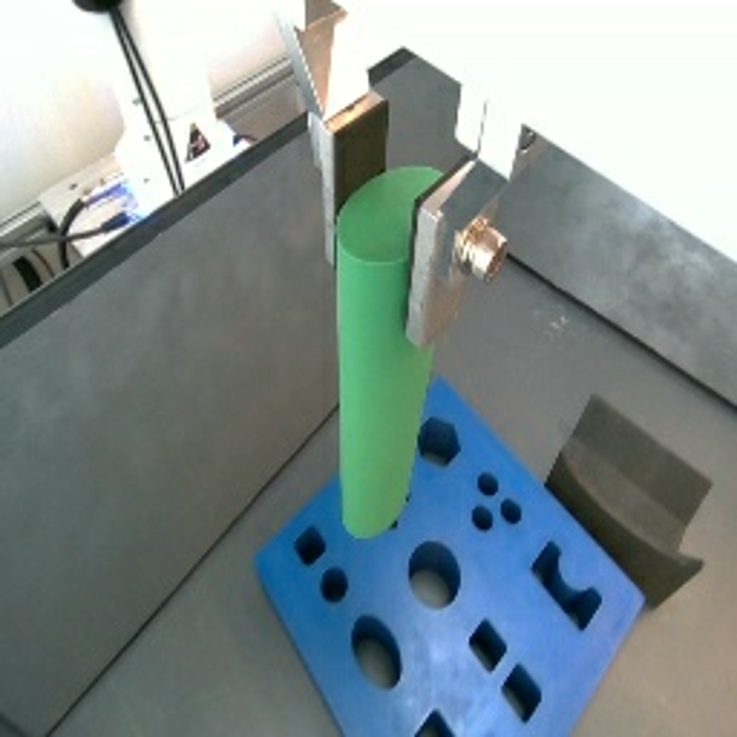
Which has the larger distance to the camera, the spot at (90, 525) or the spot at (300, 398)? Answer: spot at (300, 398)
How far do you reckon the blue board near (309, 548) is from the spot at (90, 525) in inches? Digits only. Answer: 7.3
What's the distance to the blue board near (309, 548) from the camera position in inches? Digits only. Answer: 16.1
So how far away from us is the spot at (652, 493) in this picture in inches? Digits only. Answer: 17.5
